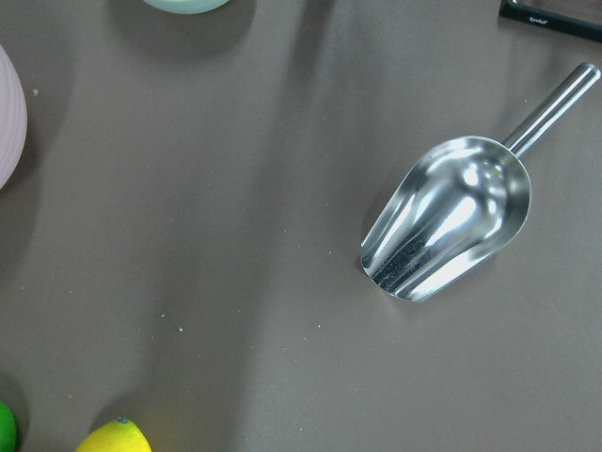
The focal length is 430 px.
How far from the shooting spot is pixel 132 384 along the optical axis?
1.197 ft

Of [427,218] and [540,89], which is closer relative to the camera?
[427,218]

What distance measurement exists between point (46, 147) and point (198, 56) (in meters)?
0.155

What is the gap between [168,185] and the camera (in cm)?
37.9

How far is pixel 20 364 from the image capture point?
365 mm

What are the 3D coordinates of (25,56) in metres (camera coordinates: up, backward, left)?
(0.150, -0.387, 0.247)

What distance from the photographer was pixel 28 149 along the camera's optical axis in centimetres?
38.0

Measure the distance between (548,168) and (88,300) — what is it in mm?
416

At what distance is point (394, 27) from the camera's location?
1.293 ft

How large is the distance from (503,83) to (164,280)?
1.140ft

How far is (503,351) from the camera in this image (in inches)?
14.60

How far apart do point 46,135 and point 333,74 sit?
0.259 meters

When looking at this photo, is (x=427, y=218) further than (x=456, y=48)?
No

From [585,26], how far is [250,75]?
0.300m

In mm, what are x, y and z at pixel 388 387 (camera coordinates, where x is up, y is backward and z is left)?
(-138, -367, -72)

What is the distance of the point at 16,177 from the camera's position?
0.378 meters

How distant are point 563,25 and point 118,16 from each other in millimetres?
400

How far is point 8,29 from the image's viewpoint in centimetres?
38.9

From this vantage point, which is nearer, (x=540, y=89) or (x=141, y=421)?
(x=141, y=421)

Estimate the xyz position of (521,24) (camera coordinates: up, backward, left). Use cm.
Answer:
(18.2, -39.6, -20.0)

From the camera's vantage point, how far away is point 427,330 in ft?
1.220
